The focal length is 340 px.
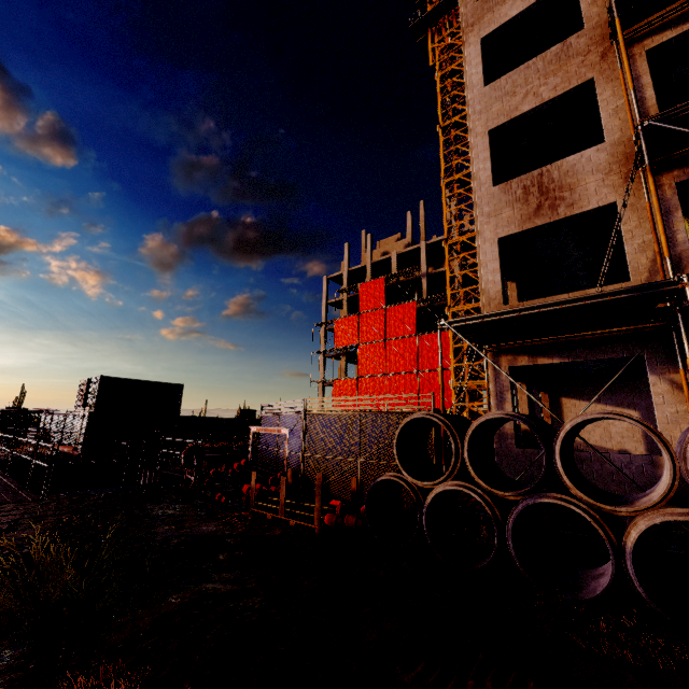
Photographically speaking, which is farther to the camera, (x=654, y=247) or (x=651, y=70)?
(x=651, y=70)

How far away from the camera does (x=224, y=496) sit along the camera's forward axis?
346 inches

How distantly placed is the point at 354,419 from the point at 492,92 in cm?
1189

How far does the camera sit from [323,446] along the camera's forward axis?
9.20 metres

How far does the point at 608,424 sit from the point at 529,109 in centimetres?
1237

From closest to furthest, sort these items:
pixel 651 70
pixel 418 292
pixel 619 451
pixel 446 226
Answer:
pixel 651 70
pixel 619 451
pixel 446 226
pixel 418 292

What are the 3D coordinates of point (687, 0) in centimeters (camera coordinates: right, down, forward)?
(839, -842, 843)

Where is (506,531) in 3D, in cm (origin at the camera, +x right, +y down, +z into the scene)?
(222, 256, 472)

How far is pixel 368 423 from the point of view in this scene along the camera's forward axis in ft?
27.6

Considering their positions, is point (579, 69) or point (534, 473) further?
point (579, 69)

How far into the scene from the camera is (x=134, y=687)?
2721mm

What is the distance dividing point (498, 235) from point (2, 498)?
15.1 meters

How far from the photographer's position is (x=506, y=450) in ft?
30.5

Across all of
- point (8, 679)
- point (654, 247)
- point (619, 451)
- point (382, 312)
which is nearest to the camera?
point (8, 679)

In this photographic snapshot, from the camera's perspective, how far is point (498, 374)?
9805mm

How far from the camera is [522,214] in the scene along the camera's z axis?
10.2 metres

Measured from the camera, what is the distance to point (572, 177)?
9.57 meters

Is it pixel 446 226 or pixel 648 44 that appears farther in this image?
pixel 446 226

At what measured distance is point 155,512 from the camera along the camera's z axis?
7695 millimetres

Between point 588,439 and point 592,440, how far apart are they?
15cm

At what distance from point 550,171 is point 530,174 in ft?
1.79

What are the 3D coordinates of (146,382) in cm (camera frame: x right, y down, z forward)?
(-1570, 304, 2738)

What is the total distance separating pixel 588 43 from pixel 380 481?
13445 mm
